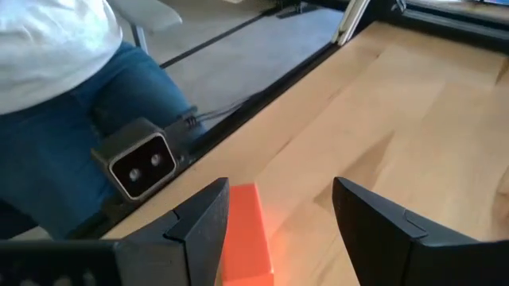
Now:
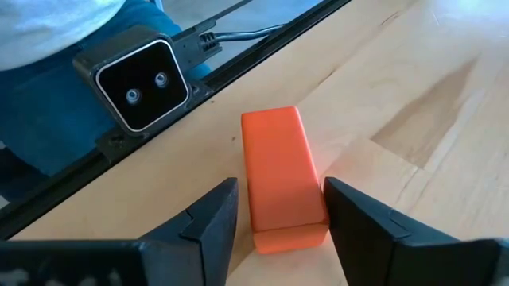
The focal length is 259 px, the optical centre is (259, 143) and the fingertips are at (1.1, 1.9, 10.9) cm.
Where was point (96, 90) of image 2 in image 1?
[109, 175]
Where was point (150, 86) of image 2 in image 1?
[147, 165]
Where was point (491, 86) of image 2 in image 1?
[402, 153]
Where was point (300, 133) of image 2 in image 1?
[257, 207]
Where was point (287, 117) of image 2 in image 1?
[249, 193]
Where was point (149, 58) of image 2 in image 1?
[148, 146]
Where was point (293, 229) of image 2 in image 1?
[252, 279]
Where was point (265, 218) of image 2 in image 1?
[232, 271]
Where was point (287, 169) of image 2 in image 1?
[247, 236]
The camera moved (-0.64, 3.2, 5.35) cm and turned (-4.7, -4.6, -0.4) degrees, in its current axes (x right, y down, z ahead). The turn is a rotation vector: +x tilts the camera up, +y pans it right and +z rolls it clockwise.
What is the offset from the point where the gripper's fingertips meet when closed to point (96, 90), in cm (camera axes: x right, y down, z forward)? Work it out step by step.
Same point in image 1: (109, 175)
Lens distortion: small
Corrected for the turn = (109, 175) rotated by (4.7, 4.6, 0.4) degrees = (136, 152)
Parallax in y = 152 − 90 = 62 px
Pixels from centre = 152 − 143 = 9 px
Depth = (focal length × move down − pixels from centre × move ahead) / parallax = (259 × 3.2 − 9 × 5.35) / 62 = (828.8 − 48.15) / 62 = 780.65 / 62 = 12.6 cm
Right of the camera = (x − centre x) × depth / focal length = (96 − 259) × 12.6 / 259 = -7.9 cm
Down from the camera = (y − centre y) × depth / focal length = (90 − 143) × 12.6 / 259 = -2.6 cm
Offset = (right, down, depth) − fingertips = (-7.9, -2.6, 12.6) − (1.1, 1.9, 10.9) = (-9.0, -4.5, 1.7) cm
Would the fingertips close on that exact spot? no
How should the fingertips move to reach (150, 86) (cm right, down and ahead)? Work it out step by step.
Same point in image 1: (147, 165)
Lens distortion: small
Corrected for the turn = (147, 165) rotated by (4.7, 4.6, 0.4) degrees = (171, 143)
Parallax in y = 143 − 86 = 57 px
Pixels from centre = 143 − 143 = 0 px
Depth = (focal length × move down − pixels from centre × move ahead) / parallax = (259 × 3.2 − 0 × 5.35) / 57 = (828.8 − 0) / 57 = 828.8 / 57 = 14.5 cm
Right of the camera = (x − centre x) × depth / focal length = (150 − 259) × 14.5 / 259 = -6.1 cm
Down from the camera = (y − centre y) × depth / focal length = (86 − 143) × 14.5 / 259 = -3.2 cm
Offset = (right, down, depth) − fingertips = (-6.1, -3.2, 14.5) − (1.1, 1.9, 10.9) = (-7.2, -5.1, 3.6) cm
Would the fingertips close on that exact spot? no
